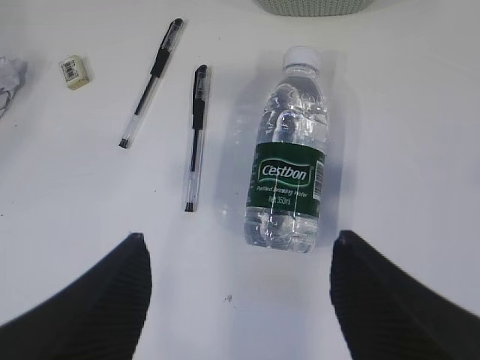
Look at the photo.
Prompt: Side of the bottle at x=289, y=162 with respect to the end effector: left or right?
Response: right

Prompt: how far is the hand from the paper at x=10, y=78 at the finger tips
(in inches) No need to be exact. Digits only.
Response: 17

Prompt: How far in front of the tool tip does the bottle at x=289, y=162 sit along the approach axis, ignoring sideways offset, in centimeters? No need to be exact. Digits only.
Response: 16

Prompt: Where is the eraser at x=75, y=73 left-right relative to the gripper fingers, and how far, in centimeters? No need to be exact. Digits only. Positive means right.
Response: -17

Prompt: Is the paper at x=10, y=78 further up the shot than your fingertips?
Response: yes

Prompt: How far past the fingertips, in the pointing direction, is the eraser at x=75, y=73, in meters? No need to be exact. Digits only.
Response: 0.31

